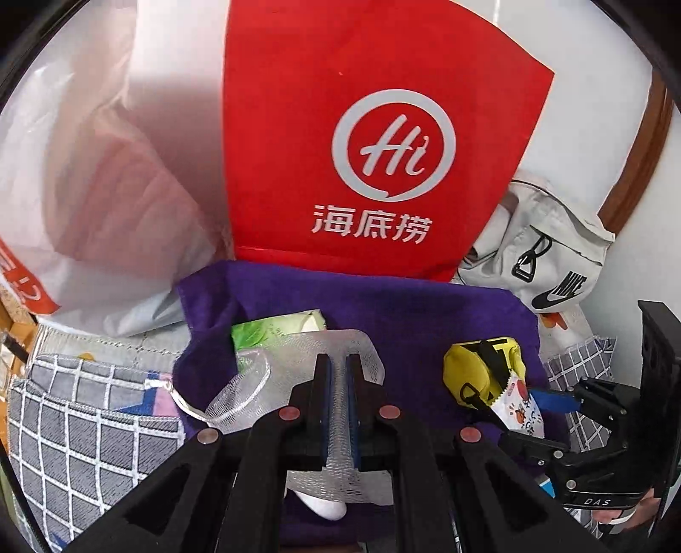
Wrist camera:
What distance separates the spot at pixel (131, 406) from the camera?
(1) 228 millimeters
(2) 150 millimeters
2
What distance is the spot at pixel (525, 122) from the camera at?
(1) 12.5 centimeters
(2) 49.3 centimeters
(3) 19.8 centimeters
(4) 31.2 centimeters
1
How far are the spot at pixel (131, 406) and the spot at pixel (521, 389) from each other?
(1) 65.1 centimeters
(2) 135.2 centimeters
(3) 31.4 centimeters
3
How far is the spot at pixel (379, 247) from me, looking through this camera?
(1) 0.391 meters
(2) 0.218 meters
2
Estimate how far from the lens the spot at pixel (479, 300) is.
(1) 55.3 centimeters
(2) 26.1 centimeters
2
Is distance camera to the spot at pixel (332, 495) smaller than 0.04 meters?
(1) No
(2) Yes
1
